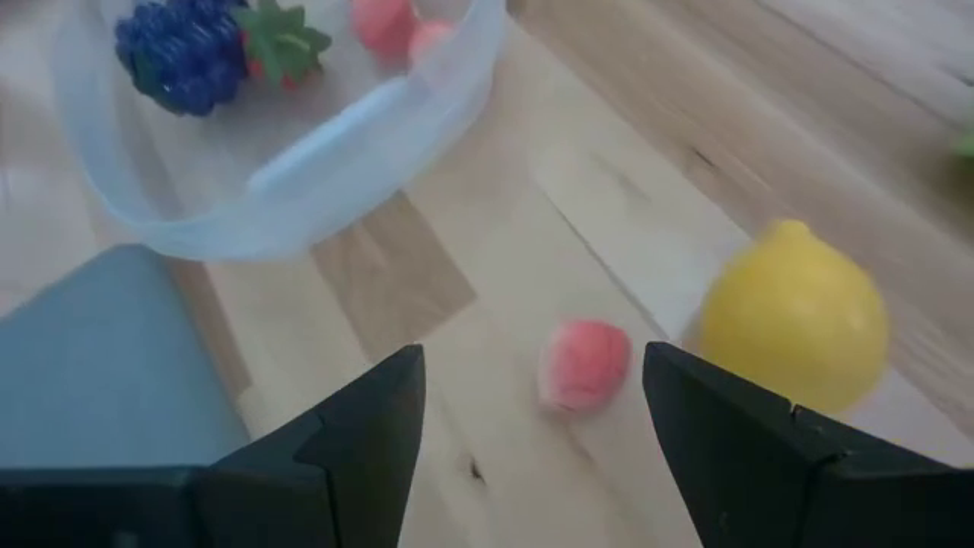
**How far from the camera would you say the yellow toy lemon at pixel <793, 318> is? In centimeters, please. Reply in plain English.**
12.0 centimeters.

**Grasp planning: width of the pink fruit at pixel <586, 355>? In centimeters, please. Reply in plain English.**
That'd be about 2.5 centimeters.

**How far is the pink fruit at pixel <586, 355> to the yellow toy lemon at pixel <793, 318>? In centimeters, please. Reply in plain English.**
About 5.3 centimeters apart.

**Depth of the pink fruit at pixel <586, 355> from the viewer? In centimeters, please. Reply in plain English.**
About 14.3 centimeters.

